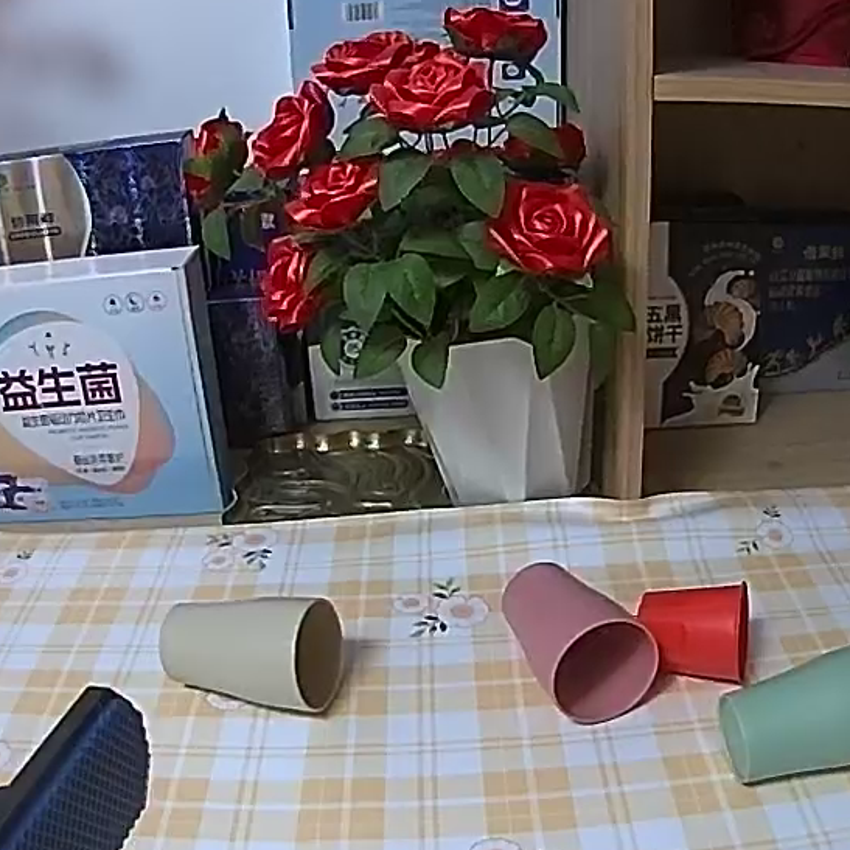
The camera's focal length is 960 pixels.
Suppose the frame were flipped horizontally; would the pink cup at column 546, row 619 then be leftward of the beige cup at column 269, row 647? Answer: Yes.
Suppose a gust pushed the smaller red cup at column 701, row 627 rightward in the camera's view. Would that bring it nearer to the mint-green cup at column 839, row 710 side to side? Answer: Yes.
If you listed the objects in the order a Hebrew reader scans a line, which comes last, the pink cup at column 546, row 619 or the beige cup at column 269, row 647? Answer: The beige cup.
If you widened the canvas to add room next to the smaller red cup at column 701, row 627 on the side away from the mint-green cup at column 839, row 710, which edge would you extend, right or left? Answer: Left.
